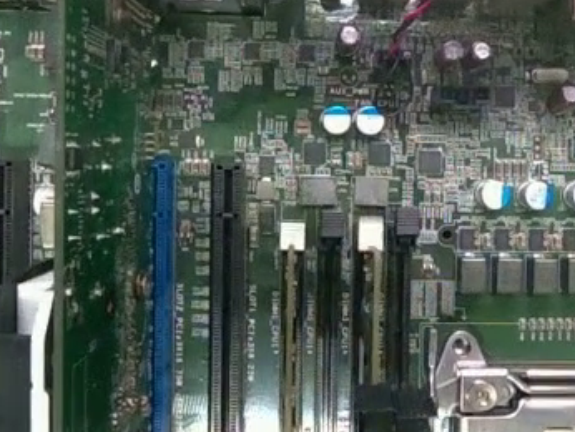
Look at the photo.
1. Guess how far the surface at (x=514, y=271) is from the lens.
18.5 cm
2. What depth does the camera see the surface at (x=339, y=102) at?
18.8 cm
3. Distance of the surface at (x=381, y=248) from the lens?
18.4 cm
4. At what distance from the camera does the surface at (x=431, y=349) appear?
19.0 cm
